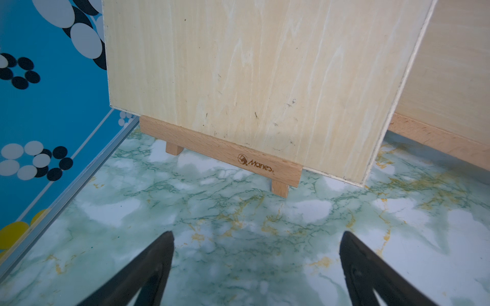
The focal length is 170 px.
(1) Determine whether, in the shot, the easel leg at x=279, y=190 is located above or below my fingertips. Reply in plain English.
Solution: In the shot, the easel leg at x=279, y=190 is above the fingertips.
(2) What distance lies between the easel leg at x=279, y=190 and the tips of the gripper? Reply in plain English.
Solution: Distance from the fingertips to the easel leg at x=279, y=190: 0.105 meters.
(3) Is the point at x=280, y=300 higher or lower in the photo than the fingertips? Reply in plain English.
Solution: The point at x=280, y=300 is lower in the photo.
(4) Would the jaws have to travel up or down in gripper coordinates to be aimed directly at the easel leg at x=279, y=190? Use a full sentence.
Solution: Go down.
